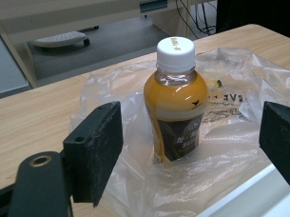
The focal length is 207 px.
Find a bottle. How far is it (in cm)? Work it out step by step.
Pixel: (177, 100)
Edges: (146, 103), (207, 93)
Size in pixels = sqrt((207 - 146)^2 + (103 - 93)^2) = 62 px
True size: about 5.4 cm
Depth = focal length * true size / size in pixels = 207 * 5.4 / 62 = 18.0 cm
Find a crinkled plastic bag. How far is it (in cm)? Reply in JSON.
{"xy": [233, 131], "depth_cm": 17.6}
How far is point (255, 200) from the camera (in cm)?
18.8
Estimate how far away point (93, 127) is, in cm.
7.4
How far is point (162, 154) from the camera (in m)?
0.22
